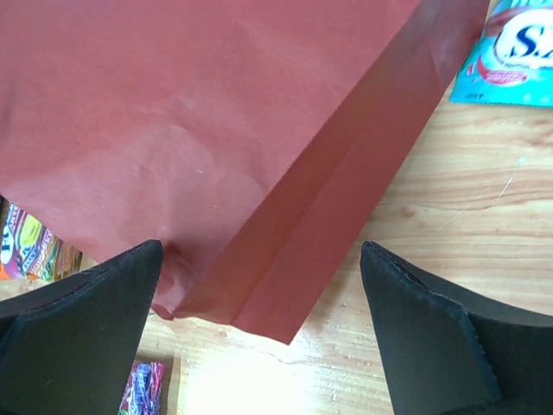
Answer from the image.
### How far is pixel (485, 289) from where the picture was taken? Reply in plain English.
Roughly 8.7 in.

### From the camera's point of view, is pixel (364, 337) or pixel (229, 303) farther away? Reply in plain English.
That's pixel (364, 337).

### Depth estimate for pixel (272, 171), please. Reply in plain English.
Looks like 5.8 in.

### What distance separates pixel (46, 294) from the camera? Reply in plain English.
Around 3.4 in.

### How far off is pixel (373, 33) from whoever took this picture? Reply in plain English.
It's about 6.0 in away.

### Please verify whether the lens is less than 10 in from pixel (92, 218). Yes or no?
Yes.

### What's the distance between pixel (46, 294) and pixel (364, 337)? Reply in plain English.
Approximately 8.5 in.

